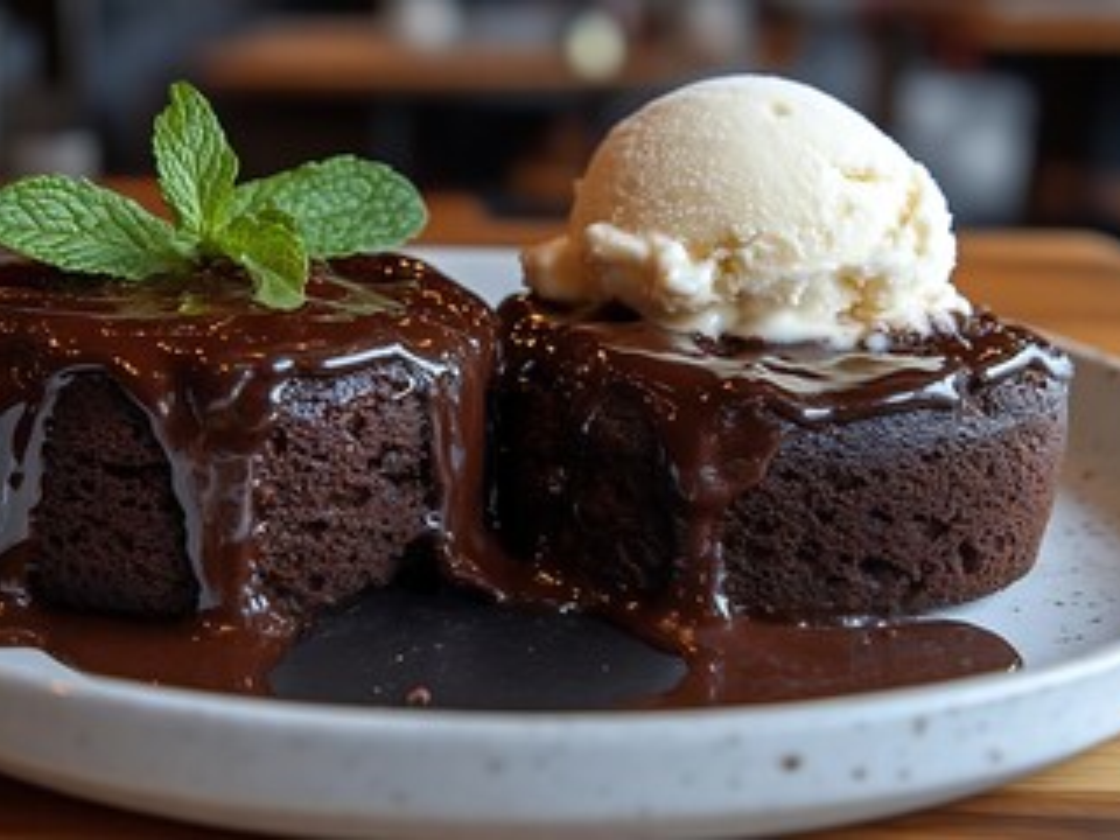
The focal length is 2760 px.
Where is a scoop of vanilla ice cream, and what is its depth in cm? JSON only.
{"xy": [757, 222], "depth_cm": 38.8}
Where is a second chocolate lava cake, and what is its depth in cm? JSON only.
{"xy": [775, 463], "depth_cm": 36.6}
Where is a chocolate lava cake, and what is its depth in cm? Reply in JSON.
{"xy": [194, 432], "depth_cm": 35.1}
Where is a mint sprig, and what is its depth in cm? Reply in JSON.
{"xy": [208, 211], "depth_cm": 38.8}
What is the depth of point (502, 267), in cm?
50.1
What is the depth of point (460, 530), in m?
0.38
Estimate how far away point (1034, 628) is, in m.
0.37
